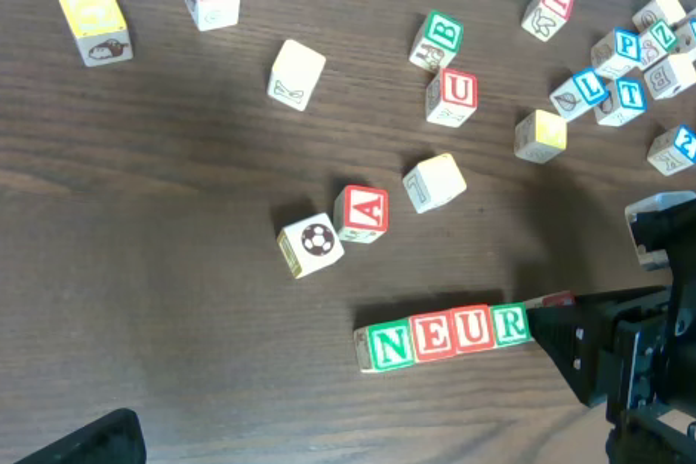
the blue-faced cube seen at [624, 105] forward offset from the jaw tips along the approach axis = 37.5 centimeters.
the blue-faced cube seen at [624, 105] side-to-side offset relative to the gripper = Right: 22.4 centimeters.
